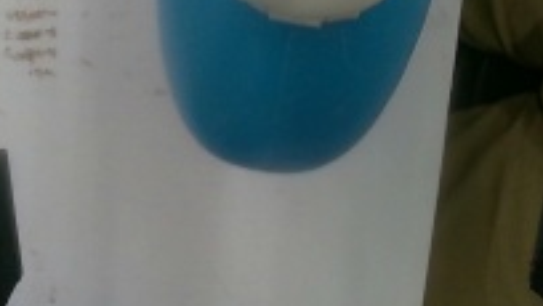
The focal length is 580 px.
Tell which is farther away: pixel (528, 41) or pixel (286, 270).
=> pixel (528, 41)
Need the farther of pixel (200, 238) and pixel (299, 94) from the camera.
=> pixel (200, 238)
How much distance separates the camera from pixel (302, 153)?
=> 120 mm
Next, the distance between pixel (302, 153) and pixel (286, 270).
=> 236 mm
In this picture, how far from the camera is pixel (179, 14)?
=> 102 mm
